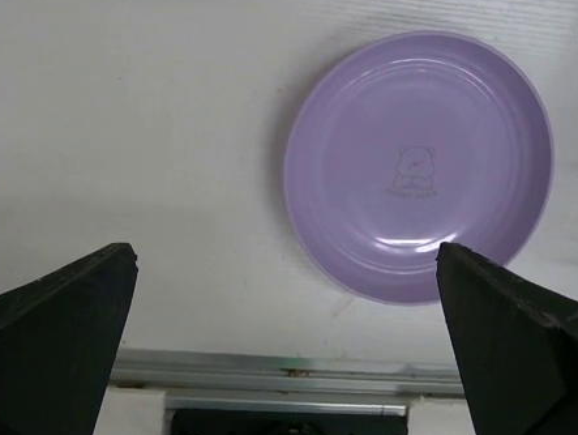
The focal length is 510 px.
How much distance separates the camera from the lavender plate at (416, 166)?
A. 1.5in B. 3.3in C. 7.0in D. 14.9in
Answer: D
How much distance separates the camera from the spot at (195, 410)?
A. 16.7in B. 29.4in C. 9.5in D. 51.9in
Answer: A
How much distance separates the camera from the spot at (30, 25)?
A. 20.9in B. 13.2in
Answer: B
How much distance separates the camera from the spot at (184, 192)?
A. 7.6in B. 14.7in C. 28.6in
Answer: B
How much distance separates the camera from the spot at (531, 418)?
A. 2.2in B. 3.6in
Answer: B
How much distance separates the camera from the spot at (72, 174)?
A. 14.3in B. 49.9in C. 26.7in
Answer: A
